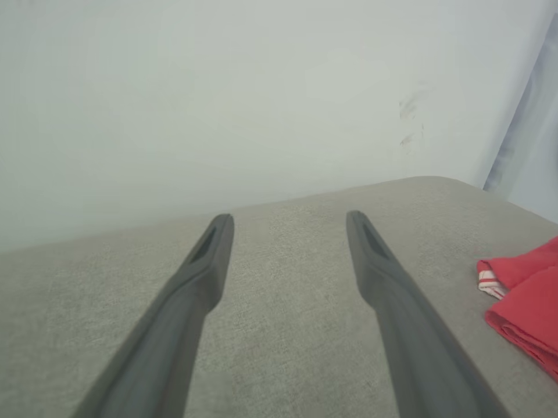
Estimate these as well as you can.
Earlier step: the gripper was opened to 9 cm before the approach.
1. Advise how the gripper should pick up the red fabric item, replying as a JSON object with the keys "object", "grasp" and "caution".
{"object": "red fabric item", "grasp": "pinch a raised fold between the two fingers and lift slowly", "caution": "it is soft and may unfold or drag as it is lifted"}
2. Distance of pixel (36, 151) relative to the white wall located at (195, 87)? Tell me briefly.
Close to 24.9 cm.
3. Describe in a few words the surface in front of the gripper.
A flat, speckled grey surface.
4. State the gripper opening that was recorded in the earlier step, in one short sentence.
The gripper was opened to 9 cm.
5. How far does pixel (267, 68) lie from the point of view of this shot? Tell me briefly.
Maybe 50.4 cm.
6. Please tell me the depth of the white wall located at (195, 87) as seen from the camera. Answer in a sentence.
It's 47.2 cm away.
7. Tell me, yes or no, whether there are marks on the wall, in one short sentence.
Yes, there are some grey smudges on the wall.
